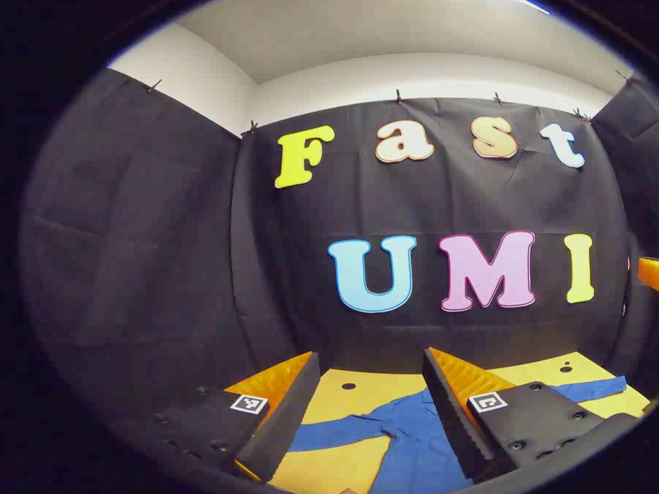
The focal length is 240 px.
Query: How far away from the viewer does pixel 381,396 sit (cm)? A rough figure will do.
Result: 61 centimeters
Query: How much farther from the camera is pixel 251,270 than pixel 474,306 (cm)? A rough figure will do.
Result: 32 centimeters
Query: Distance of pixel 388,325 from camera < 36 centimeters? Answer yes or no.
Result: no
